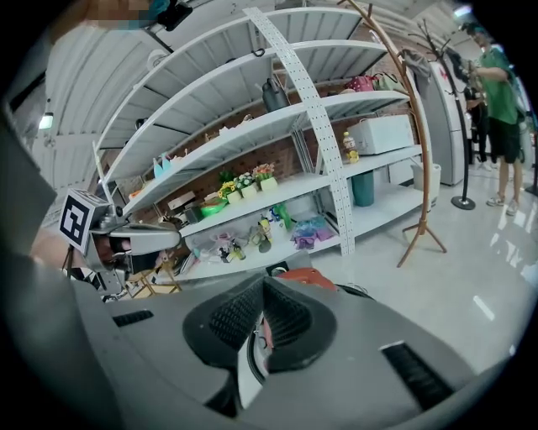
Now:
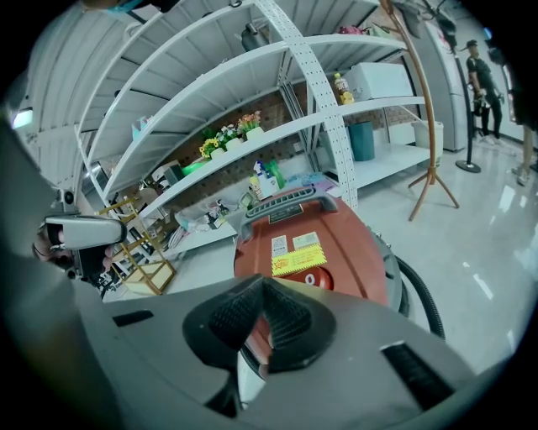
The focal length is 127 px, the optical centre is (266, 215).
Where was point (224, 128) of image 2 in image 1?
[241, 177]
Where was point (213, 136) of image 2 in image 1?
[230, 179]
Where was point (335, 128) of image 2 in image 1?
[339, 190]
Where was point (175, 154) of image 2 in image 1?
[190, 185]
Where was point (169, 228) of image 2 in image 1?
[180, 254]
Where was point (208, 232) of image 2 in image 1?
[220, 264]
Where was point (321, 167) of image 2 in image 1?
[324, 207]
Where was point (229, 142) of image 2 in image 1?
[245, 188]
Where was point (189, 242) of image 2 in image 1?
[201, 271]
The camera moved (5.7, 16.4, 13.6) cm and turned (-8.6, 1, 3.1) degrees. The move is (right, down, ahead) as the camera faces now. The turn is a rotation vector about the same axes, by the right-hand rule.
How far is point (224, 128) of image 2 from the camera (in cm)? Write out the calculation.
Match in image 1: (241, 177)
Lens distortion: too large to triangulate
Depth by eye ≈ 71.6 cm
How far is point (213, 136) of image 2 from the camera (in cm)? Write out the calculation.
Match in image 1: (230, 179)
Lens distortion: too large to triangulate
Depth by eye ≈ 88.3 cm
